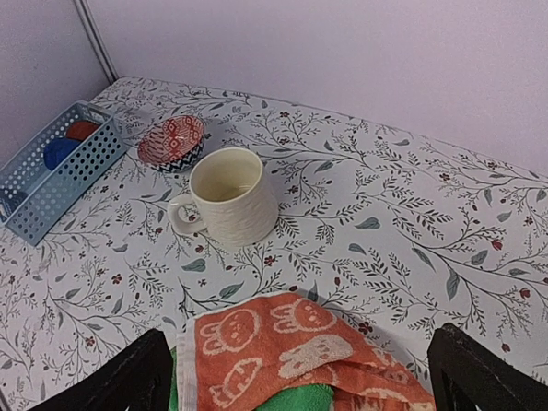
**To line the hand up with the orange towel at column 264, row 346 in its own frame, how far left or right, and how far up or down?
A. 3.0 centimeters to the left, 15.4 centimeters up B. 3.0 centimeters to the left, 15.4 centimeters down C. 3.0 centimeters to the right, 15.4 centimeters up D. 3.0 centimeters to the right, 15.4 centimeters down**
B

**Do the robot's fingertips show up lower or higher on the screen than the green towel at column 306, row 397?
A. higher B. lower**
A

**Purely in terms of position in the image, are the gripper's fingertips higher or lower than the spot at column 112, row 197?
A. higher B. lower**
B

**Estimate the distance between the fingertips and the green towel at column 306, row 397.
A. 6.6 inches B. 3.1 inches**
A

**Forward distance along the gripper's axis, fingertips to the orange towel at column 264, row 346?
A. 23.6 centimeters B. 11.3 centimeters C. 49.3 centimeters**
B

